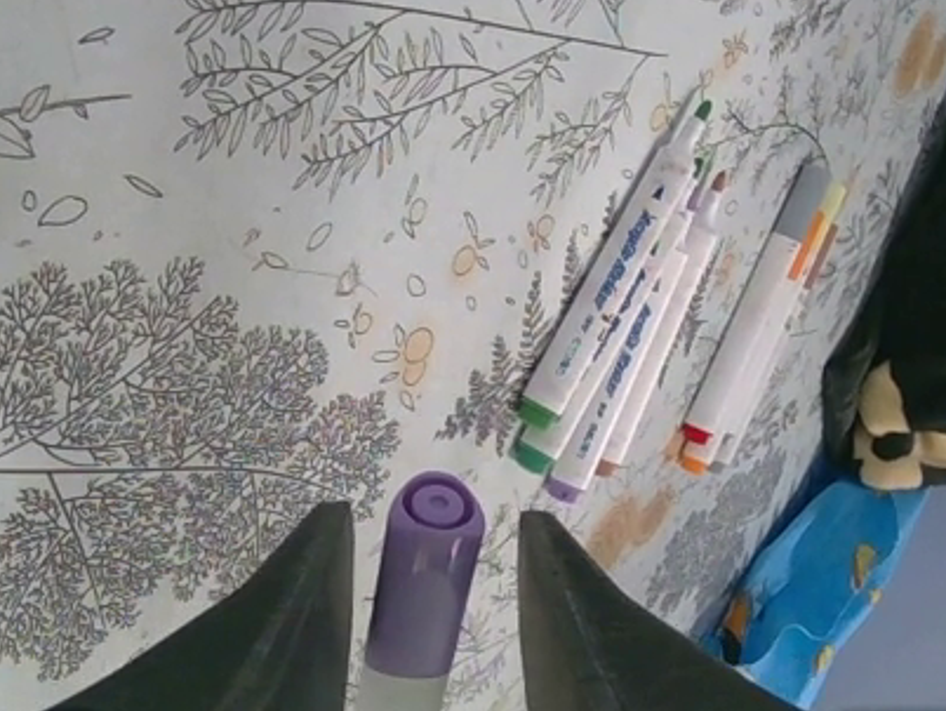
For my lab report, what is the width of the purple cap @ (427,575)? (in centimetres) Return JSON.
Answer:
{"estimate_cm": 1.2}
What's the distance to the purple cap @ (427,575) from the camera position? (in centimetres) Return JSON.
Answer:
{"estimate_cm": 13.3}
